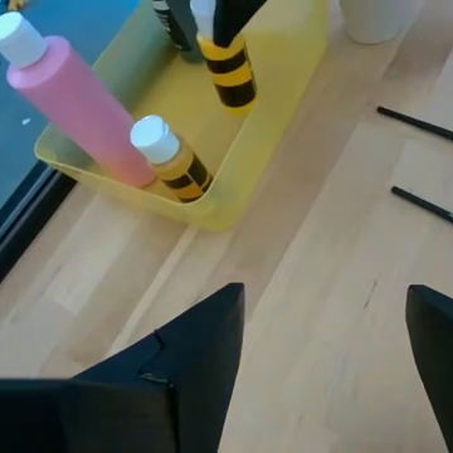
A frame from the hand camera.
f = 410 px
1. Where should a robot be, right or left of the bottle near (49, 73), to pull it away from the side edge of the picture it's nearest?
1) right
2) left
1) right
2. A stop to keep the white cap near (13, 35) from being dragged toward the gripper should go on which side of the white cap near (13, 35), left or right, in the camera's view?
1) left
2) right
2) right
3. Which way should the white cap near (13, 35) slide to get farther from the centre of the photo, left or right?
1) right
2) left
2) left
4. To centre the bottle near (49, 73) in the photo, should the camera be panned left or right?
1) right
2) left
2) left
